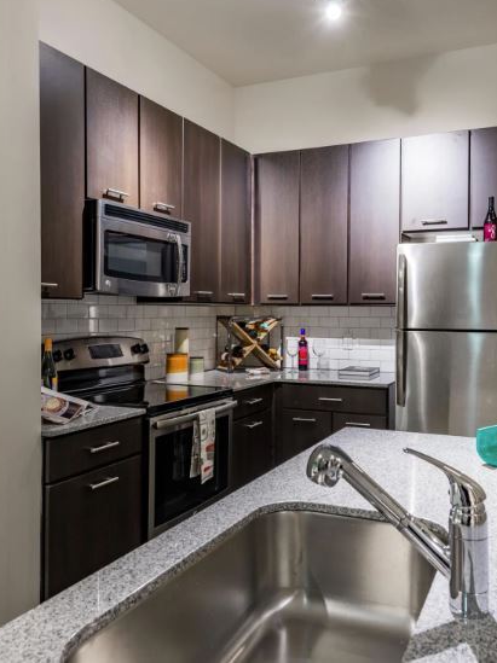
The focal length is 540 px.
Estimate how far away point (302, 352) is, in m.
3.664
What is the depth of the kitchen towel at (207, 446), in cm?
253.9
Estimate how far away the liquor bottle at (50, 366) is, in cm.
225.4
